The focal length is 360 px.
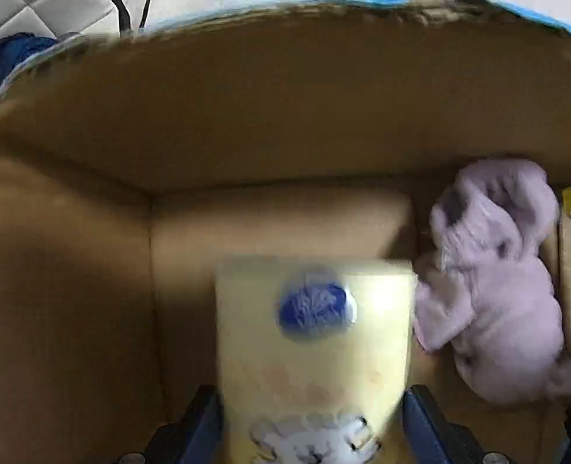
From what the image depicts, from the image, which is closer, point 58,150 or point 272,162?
point 58,150

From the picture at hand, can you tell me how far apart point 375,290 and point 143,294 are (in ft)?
0.31

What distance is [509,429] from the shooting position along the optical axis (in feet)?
0.45

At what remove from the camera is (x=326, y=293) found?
9.7 cm

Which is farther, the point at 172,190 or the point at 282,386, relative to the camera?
the point at 172,190

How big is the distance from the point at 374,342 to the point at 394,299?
13mm

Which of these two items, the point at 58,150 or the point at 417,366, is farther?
the point at 417,366

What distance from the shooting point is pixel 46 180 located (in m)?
0.09

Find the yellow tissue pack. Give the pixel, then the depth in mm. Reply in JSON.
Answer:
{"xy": [313, 377], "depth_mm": 95}

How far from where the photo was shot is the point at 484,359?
0.11 metres

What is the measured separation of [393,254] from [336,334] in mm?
62

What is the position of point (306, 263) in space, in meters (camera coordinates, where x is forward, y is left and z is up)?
(0.099, -0.006, -0.009)

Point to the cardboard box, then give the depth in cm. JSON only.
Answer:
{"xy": [249, 120], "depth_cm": 8.8}

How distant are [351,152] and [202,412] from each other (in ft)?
0.30

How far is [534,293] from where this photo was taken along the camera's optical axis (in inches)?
4.02

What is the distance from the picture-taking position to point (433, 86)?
7.0 centimetres

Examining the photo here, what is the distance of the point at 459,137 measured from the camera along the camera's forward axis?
98mm

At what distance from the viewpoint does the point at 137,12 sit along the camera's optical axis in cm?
55.1

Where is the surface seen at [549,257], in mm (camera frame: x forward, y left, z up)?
(142, -128, -7)
